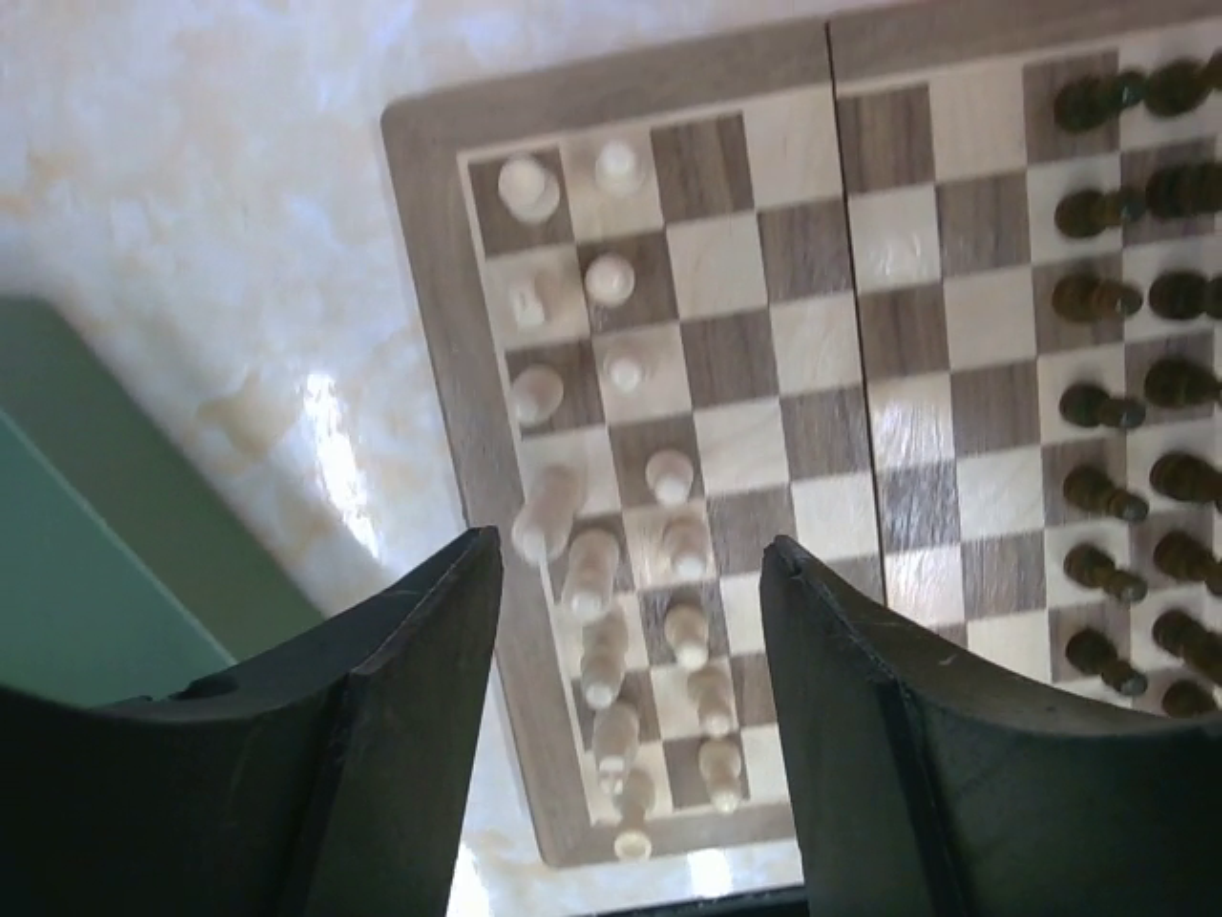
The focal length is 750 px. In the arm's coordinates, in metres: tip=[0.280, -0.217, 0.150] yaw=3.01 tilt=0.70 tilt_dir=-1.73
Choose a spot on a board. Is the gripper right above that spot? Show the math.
Board: at (846, 253)
Spot straight below the gripper: (623, 461)
Error right in the image ≈ 0.074 m
Error up in the image ≈ 0.069 m
Image right, in the arm's axes = (cos(yaw), sin(yaw)) = (cos(3.01), sin(3.01)) = (-0.991, 0.131)
Image up, in the arm's axes = (-sin(yaw), cos(yaw)) = (-0.131, -0.991)
Move = error right × image right + error up × image up = 0.074 × (-0.991, 0.131) + 0.069 × (-0.131, -0.991) = (-0.082, -0.059) m
Target = tip + move = (0.280, -0.217) + (-0.082, -0.059) = (0.198, -0.276) m
Distance to move = √((-0.082)² + (-0.059)²) = 0.101 m
Lined up (within 0.02 m)? 0.101 ≥ 0.02, so no
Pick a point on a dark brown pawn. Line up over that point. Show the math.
Dark brown pawn: at (1083, 297)
Spot straight below the gripper: (623, 461)
Error right in the image ≈ 0.150 m
Error up in the image ≈ 0.054 m
Image right, in the arm's axes = (cos(yaw), sin(yaw)) = (cos(3.01), sin(3.01)) = (-0.991, 0.131)
Image up, in the arm's axes = (-sin(yaw), cos(yaw)) = (-0.131, -0.991)
Move = error right × image right + error up × image up = 0.150 × (-0.991, 0.131) + 0.054 × (-0.131, -0.991) = (-0.156, -0.034) m
Target = tip + move = (0.280, -0.217) + (-0.156, -0.034) = (0.124, -0.251) m
Distance to move = √((-0.156)² + (-0.034)²) = 0.160 m
Already lined up (within 0.02 m)? 0.160 ≥ 0.02, so no
